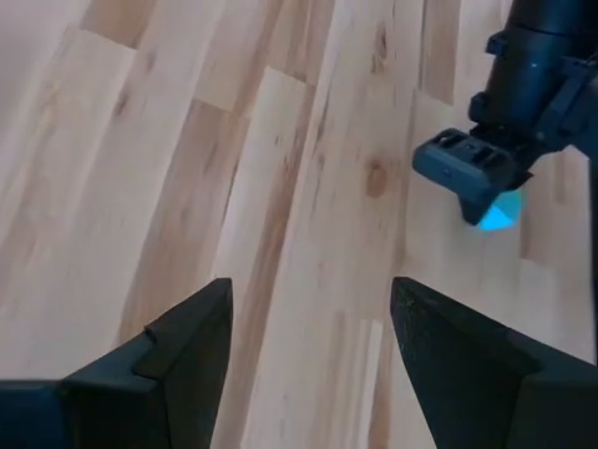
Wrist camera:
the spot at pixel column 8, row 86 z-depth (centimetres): 23
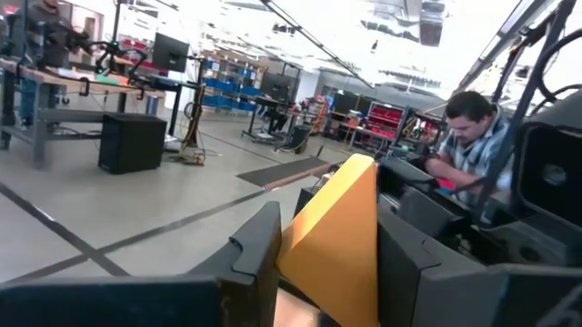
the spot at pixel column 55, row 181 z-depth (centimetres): 251
